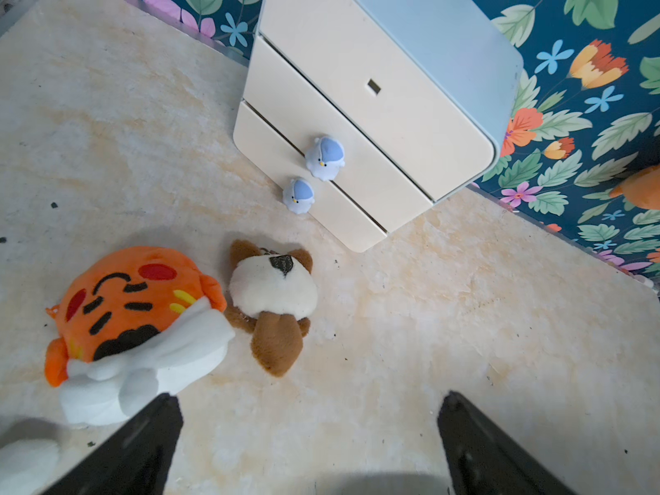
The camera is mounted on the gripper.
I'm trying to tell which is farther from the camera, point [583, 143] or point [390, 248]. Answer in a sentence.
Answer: For point [583, 143] versus point [390, 248], the deeper object is point [583, 143].
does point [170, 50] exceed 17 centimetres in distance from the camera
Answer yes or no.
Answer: yes
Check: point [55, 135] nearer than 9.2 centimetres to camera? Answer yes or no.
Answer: no
